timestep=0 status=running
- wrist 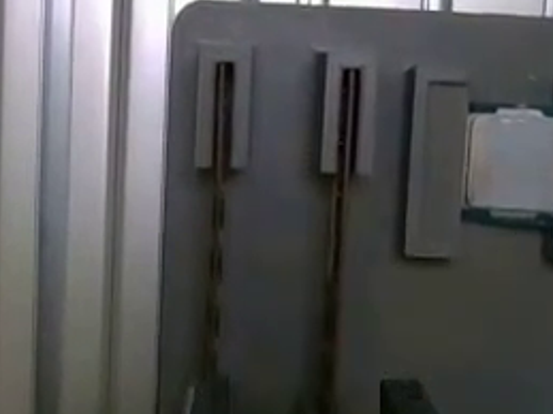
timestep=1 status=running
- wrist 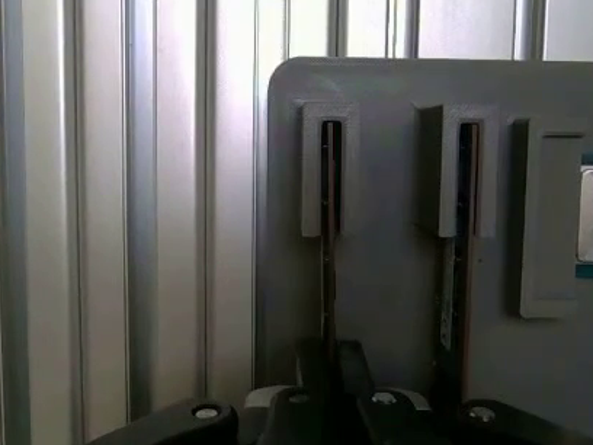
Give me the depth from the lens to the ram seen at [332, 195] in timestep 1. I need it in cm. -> Roughly 15.9cm
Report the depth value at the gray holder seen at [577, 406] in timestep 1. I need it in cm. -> Roughly 18.1cm
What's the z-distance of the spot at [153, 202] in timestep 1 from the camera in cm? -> Roughly 17.4cm
